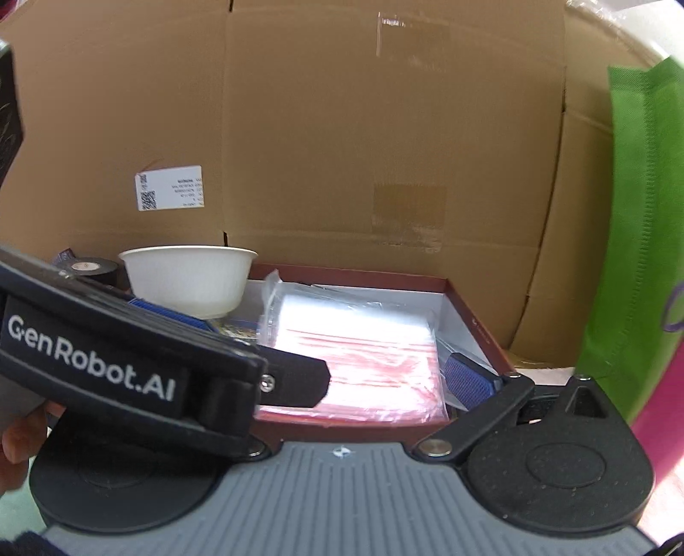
Prompt: I want to know how far the spot at pixel (234, 158) is from the camera. (in metres) Format: JSON
Response: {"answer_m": 0.214}

Prompt: Distance, the spot at pixel (378, 31) to the spot at pixel (234, 158), in metres? Format: JSON
Response: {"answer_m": 0.145}

Prompt: delta depth the spot at pixel (449, 198) vs the spot at pixel (378, 31), in metres? Format: JSON
Response: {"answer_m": 0.060}

Prompt: Is the spot at pixel (80, 220) more in the foreground than the spot at pixel (269, 136)? Format: JSON
Response: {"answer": false}

Prompt: Find the depth of the spot at pixel (272, 178). (in metres) Format: JSON
Response: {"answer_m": 0.221}

Prompt: Could you check if the spot at pixel (274, 57) is closer to the camera than 0.075 meters? Format: JSON
Response: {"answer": false}

Prompt: Calculate the distance from the spot at pixel (449, 198) to the spot at pixel (272, 178). (in metres) Format: JSON
Response: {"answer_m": 0.137}

